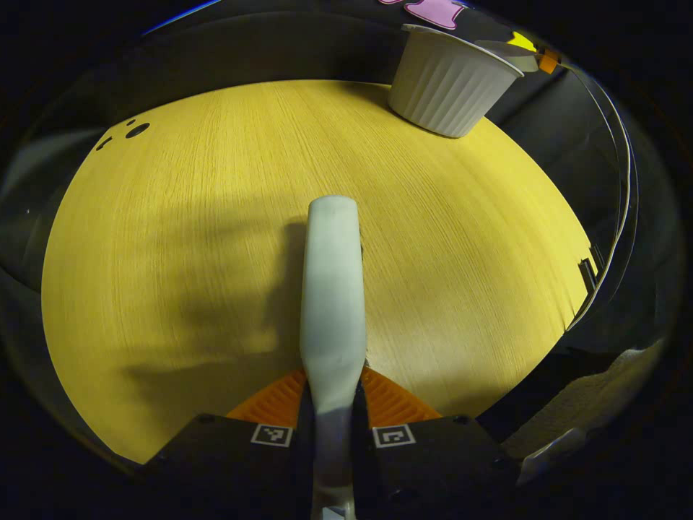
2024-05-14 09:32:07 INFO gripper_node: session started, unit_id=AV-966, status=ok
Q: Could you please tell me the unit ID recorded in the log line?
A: AV-966
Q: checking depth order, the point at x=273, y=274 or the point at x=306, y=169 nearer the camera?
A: The nearer to the camera, of the point at x=273, y=274 and the point at x=306, y=169, is the point at x=273, y=274.
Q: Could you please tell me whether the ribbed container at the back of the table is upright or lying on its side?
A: Upright
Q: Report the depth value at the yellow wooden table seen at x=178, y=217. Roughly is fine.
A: The depth of the yellow wooden table seen at x=178, y=217 is 7 inches.
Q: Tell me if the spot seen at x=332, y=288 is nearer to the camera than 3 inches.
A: nope
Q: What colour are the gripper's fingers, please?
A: Orange
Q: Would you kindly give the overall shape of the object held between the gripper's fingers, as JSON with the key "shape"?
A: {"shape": "elongated"}
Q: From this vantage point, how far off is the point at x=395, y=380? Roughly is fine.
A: Seen from the camera, the point at x=395, y=380 lies at a depth of 6 inches.
